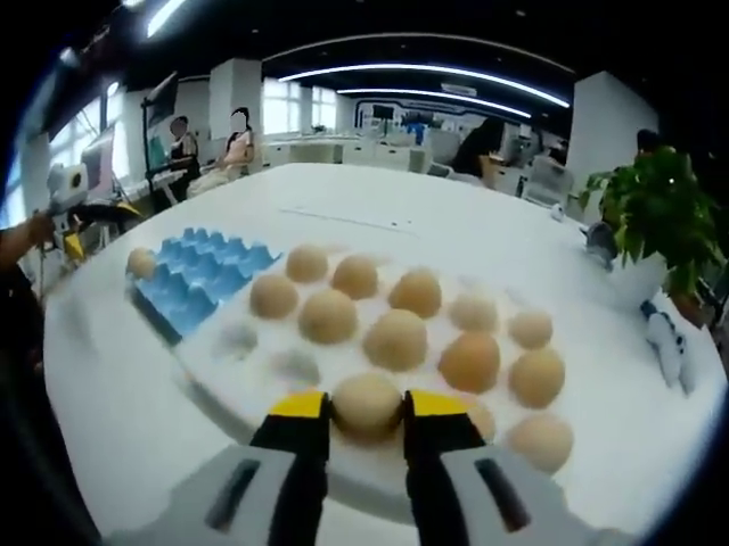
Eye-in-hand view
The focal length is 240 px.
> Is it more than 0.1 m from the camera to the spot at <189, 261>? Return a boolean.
true
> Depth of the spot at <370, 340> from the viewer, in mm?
149 mm
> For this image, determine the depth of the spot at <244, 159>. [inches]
73.0 in
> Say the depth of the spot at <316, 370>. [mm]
138 mm
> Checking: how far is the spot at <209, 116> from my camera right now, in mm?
3017 mm
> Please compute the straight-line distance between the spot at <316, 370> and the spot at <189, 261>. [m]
0.237 m
